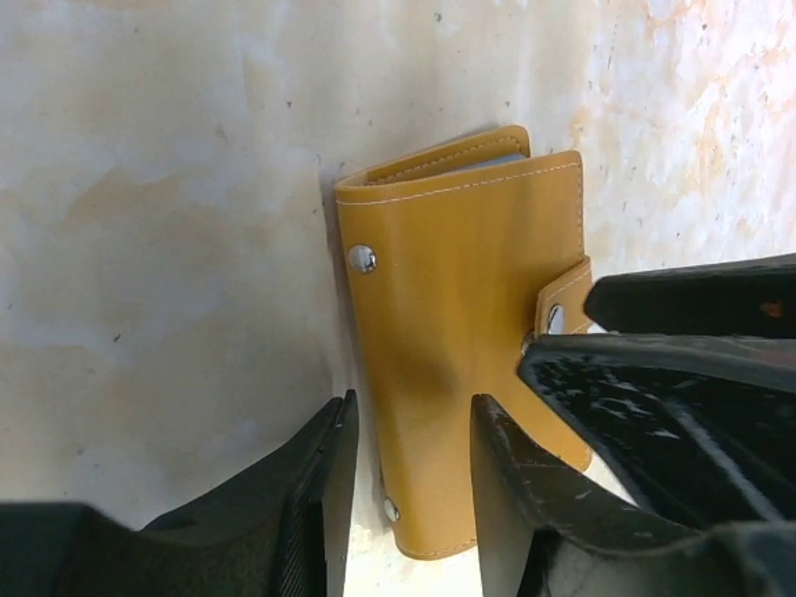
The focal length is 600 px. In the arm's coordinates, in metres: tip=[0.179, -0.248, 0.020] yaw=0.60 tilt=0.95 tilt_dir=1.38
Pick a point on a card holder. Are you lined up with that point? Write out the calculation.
Card holder: pixel (458, 214)
Going straight down, the gripper lands at: (406, 408)
Error right in the picture ~ 0.011 m
Error up in the picture ~ 0.047 m
Picture right, in the arm's axes = (cos(yaw), sin(yaw)) = (cos(0.60), sin(0.60)) = (0.825, 0.565)
Picture up, in the arm's axes = (-sin(yaw), cos(yaw)) = (-0.565, 0.825)
Move = error right * picture right + error up * picture up = 0.011 * (0.825, 0.565) + 0.047 * (-0.565, 0.825) = (-0.017, 0.045) m
Target = tip + move = (0.179, -0.248) + (-0.017, 0.045) = (0.162, -0.203) m
Distance to move = sqrt((-0.017)**2 + 0.045**2) = 0.048 m
Lined up (within 0.02 m)? 0.048 >= 0.02, so no
